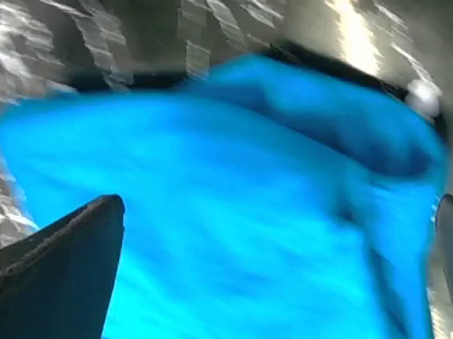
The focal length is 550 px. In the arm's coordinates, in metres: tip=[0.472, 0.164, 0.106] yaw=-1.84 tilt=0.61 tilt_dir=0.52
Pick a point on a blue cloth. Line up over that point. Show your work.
Blue cloth: at (281, 187)
Going straight down, the gripper lands at: (360, 118)
Offset right in the image ~ -0.019 m
Offset up in the image ~ -0.019 m
Image right, in the arm's axes = (cos(yaw), sin(yaw)) = (cos(-1.84), sin(-1.84)) = (-0.266, -0.964)
Image up, in the arm's axes = (-sin(yaw), cos(yaw)) = (0.964, -0.266)
Move = offset right * image right + offset up * image up = -0.019 * (-0.266, -0.964) + (-0.019) * (0.964, -0.266) = (-0.013, 0.023) m
New position = tip + move = (0.472, 0.164) + (-0.013, 0.023) = (0.459, 0.187) m
Distance to move = sqrt((-0.013)**2 + 0.023**2) = 0.026 m
Lined up before moving (within 0.02 m)? 0.026 >= 0.02, so no
